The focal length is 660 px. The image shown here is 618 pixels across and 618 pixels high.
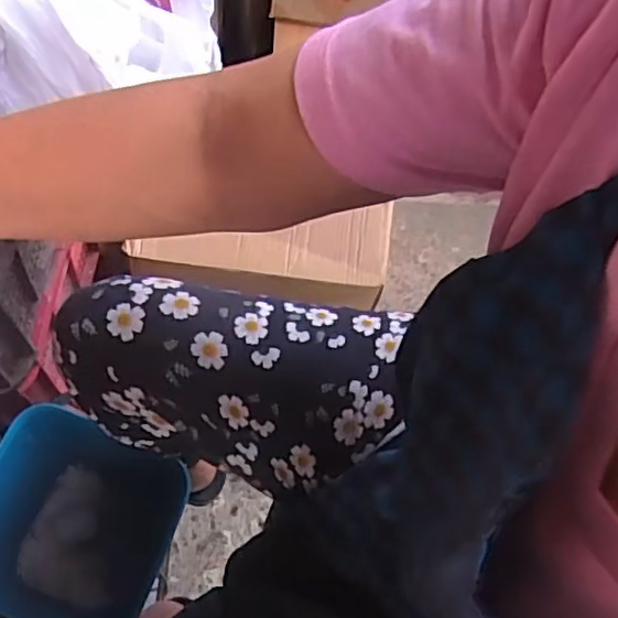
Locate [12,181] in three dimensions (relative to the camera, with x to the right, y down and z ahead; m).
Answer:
(-0.132, -0.056, 0.276)

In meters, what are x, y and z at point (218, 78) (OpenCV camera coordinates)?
(-0.042, -0.100, 0.288)

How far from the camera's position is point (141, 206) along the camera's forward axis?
0.969 feet

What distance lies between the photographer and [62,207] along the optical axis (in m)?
0.287

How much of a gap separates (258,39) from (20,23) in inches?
30.98

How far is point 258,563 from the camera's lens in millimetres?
534

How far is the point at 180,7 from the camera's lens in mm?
555

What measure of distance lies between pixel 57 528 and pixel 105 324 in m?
0.447

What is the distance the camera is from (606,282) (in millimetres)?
209

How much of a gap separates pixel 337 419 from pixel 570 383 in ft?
0.800

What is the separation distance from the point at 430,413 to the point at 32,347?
0.573m

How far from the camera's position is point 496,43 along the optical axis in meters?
0.218

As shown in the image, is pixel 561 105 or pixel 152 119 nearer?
pixel 561 105

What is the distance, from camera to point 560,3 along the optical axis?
207 millimetres

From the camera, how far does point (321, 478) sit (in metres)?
0.452

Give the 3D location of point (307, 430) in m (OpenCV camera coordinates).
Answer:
(-0.006, 0.079, 0.436)

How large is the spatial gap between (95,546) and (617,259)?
2.299ft

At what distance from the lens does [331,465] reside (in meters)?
0.449
